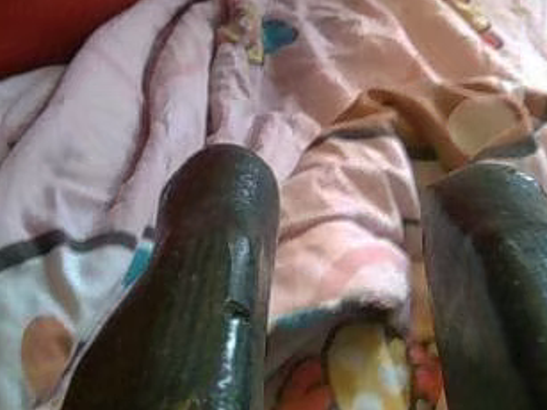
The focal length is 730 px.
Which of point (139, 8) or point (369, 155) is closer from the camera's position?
point (369, 155)

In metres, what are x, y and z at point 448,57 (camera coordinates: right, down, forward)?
(0.160, -0.136, 0.656)

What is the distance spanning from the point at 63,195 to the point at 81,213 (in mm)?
13

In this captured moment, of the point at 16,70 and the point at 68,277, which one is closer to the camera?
the point at 68,277

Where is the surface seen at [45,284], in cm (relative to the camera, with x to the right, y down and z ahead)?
(-10.8, 3.7, 34.5)

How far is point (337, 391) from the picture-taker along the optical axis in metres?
0.347

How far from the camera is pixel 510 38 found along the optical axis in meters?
0.727

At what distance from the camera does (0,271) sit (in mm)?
337

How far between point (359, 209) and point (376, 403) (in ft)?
0.321

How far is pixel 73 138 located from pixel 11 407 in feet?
0.535

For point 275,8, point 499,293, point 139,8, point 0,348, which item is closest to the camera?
point 499,293

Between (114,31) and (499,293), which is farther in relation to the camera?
(114,31)

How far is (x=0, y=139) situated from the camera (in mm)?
399

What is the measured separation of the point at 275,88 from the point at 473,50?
8.15 inches

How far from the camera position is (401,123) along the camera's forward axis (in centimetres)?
45.6

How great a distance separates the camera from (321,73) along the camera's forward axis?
0.598 metres

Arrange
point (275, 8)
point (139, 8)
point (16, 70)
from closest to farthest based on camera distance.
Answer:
point (16, 70) → point (139, 8) → point (275, 8)

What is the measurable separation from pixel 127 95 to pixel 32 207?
5.17 inches

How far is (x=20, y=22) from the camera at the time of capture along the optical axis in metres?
0.448

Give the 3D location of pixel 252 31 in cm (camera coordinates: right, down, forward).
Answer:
(-2.0, -15.3, 62.6)

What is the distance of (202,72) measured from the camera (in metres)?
0.543

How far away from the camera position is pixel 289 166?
47.7 cm

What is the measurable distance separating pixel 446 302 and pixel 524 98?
0.464 m
